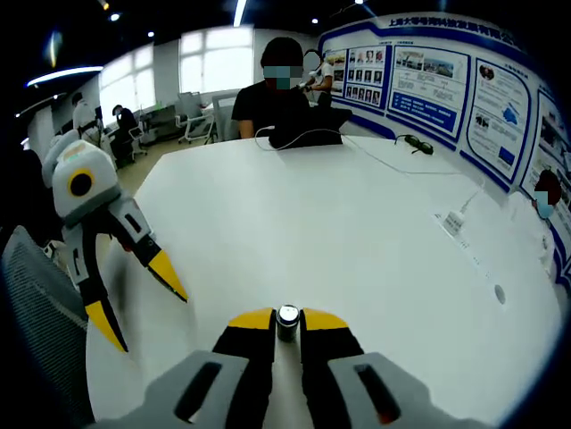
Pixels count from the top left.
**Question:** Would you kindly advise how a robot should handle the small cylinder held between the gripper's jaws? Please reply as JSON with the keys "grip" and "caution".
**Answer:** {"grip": "Hold it steadily by its sides with gentle, even pressure", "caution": "Avoid squeezing too hard or letting it slip and roll away"}

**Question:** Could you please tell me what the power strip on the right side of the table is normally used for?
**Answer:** I can't be sure it's a power strip, but those supply electricity to several devices.

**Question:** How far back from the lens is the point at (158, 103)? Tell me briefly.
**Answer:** Along the camera's viewing axis, the point at (158, 103) is 288.8cm out.

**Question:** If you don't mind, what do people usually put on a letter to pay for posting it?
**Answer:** A postage stamp

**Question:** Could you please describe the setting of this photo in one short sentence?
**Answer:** It is an indoor office or lab with a large white table and information panels along the wall.

